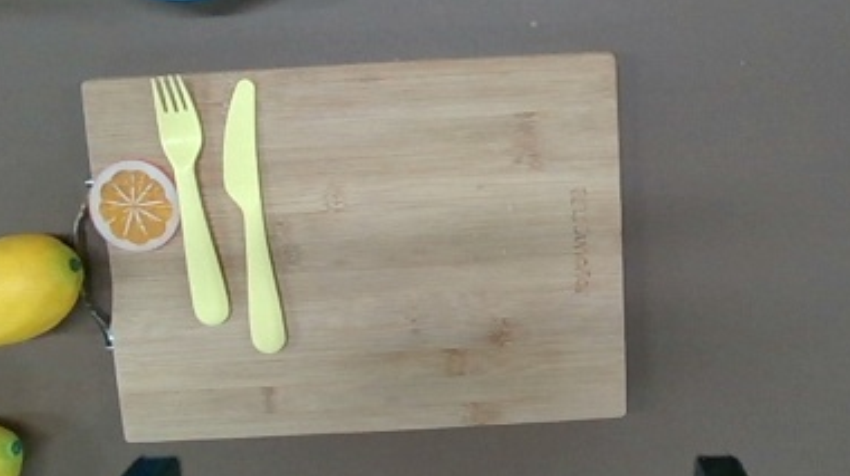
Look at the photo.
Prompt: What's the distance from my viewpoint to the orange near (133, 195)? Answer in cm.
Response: roughly 53.9 cm

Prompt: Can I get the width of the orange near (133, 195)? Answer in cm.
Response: roughly 5.5 cm

